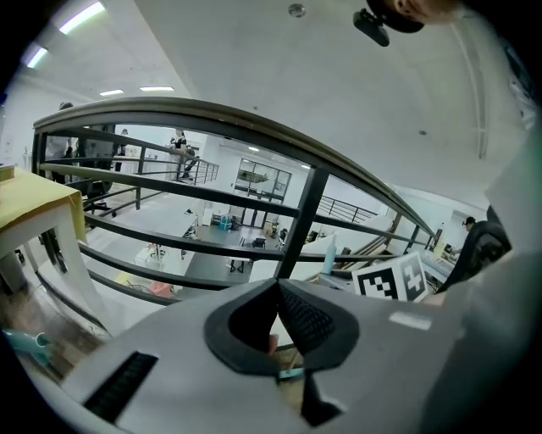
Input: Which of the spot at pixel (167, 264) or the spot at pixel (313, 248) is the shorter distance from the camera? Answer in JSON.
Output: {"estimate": "spot at pixel (313, 248)"}
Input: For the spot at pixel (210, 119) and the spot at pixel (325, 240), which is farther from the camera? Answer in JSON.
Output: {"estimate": "spot at pixel (325, 240)"}
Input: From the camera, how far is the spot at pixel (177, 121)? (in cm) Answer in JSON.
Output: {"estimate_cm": 23}
